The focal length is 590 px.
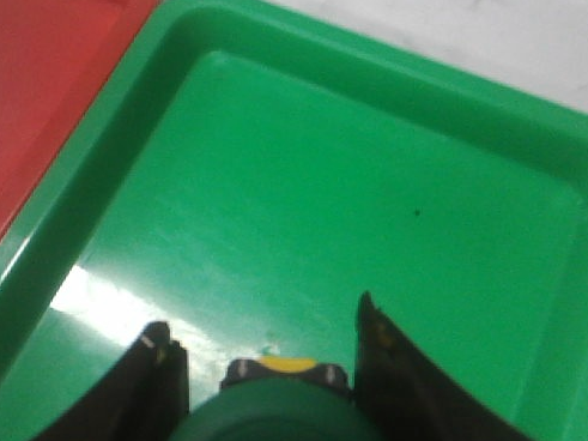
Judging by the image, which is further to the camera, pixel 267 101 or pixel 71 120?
pixel 267 101

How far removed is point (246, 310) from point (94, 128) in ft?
0.382

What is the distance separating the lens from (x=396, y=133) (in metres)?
0.316

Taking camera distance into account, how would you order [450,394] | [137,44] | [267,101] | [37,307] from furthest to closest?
[267,101] > [137,44] > [37,307] > [450,394]

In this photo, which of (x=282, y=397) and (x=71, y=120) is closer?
(x=282, y=397)

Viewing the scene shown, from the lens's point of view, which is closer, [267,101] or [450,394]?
[450,394]

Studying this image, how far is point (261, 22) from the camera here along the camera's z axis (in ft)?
1.000

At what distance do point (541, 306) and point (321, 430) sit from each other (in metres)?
0.230

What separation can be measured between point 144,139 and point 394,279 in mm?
148

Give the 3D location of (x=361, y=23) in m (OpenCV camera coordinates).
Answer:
(0.038, -0.113, 0.340)

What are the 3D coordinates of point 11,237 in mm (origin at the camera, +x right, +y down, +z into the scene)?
(-129, 8, 264)

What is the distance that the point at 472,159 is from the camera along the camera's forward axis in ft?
1.023

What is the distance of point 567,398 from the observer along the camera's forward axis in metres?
0.251

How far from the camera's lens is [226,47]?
32.7 cm

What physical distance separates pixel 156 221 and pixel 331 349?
0.352 feet

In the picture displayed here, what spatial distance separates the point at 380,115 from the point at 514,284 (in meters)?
0.108

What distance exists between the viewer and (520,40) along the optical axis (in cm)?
33.7

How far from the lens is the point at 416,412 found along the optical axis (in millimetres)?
82

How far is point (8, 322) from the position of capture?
266 millimetres

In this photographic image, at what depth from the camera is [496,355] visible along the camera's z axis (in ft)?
0.916

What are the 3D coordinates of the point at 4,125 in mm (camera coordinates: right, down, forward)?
(-157, -52, 312)

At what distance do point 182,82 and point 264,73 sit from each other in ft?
0.150

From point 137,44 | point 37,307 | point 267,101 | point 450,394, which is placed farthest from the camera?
point 267,101
